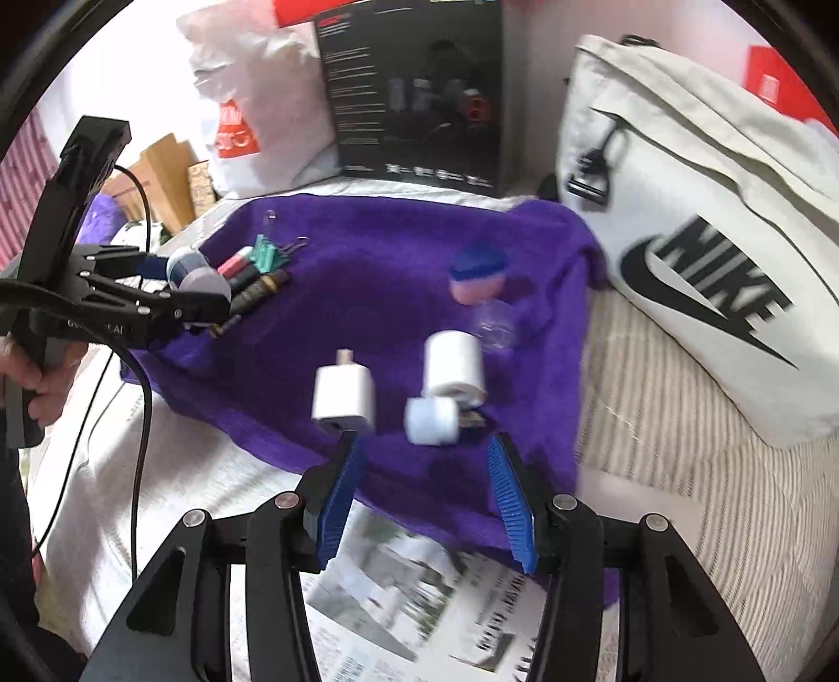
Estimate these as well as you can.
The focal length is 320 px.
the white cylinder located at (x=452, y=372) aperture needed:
2.9cm
